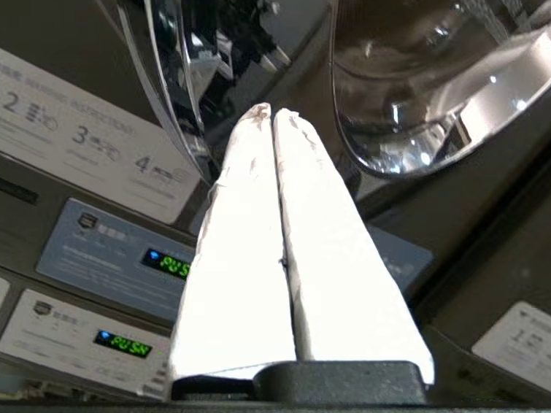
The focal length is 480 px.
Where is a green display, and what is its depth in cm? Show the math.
Position in the image: (112, 341)
Edge pixels: (96, 335), (149, 353)
Size in the image = sqrt((149 - 96)^2 + (353 - 335)^2) = 56 px
Actual size ≈ 6.8 cm
Depth = focal length * actual size / size in the image = 480 * 6.8 / 56 = 58.3 cm
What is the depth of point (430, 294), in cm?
63.4
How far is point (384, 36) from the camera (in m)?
0.45
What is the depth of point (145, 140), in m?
0.46
